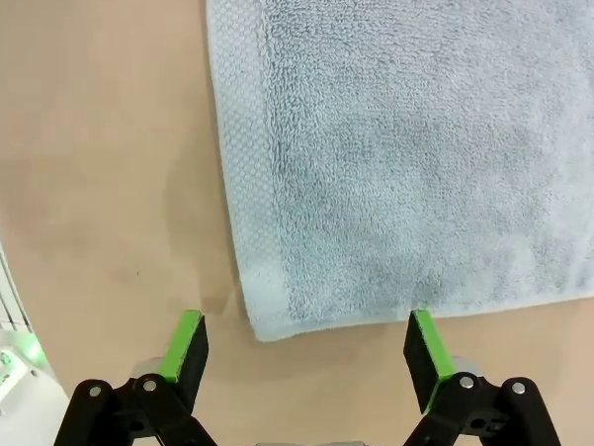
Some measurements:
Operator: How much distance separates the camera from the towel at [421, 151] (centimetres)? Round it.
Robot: 13 cm.
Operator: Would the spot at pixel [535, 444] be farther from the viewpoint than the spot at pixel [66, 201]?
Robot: No.
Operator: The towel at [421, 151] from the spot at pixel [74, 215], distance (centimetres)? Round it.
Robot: 15 cm.
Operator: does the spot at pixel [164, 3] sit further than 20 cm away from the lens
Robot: No.
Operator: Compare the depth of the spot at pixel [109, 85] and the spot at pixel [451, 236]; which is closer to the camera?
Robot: The spot at pixel [109, 85].
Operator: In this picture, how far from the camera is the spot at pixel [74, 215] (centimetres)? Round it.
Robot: 14 cm.
